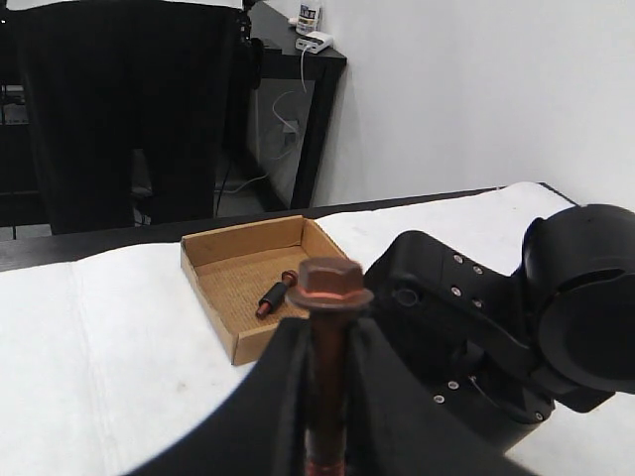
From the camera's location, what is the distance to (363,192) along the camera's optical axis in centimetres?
149.0

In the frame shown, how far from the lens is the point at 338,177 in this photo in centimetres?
161.6

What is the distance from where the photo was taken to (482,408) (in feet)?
0.751

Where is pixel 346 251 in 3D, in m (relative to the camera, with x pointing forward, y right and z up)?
(0.617, 0.036, -0.044)

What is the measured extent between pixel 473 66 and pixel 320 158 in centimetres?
76.2

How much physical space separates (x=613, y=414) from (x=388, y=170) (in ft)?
3.107

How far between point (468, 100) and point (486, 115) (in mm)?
61

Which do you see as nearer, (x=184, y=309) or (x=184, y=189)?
(x=184, y=309)

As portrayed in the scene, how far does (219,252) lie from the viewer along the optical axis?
0.550 meters

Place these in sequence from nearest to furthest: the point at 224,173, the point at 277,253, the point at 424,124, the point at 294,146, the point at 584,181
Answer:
1. the point at 277,253
2. the point at 584,181
3. the point at 424,124
4. the point at 294,146
5. the point at 224,173

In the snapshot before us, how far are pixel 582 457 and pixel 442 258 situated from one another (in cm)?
30.2

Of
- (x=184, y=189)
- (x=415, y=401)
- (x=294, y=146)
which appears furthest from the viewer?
(x=294, y=146)

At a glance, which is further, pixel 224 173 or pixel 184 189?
pixel 224 173

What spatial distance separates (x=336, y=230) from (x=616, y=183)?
0.478 m

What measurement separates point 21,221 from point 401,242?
1.668m

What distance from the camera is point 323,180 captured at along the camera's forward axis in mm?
1713

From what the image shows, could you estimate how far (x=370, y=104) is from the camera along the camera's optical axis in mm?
1393

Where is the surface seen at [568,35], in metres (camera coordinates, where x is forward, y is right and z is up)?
(0.823, 0.415, 0.302)

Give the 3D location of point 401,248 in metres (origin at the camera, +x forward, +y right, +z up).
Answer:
(0.247, 0.042, -0.016)

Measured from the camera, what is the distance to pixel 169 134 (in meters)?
0.951

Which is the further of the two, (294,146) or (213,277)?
(294,146)

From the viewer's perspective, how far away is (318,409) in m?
0.110

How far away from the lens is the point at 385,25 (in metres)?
1.279
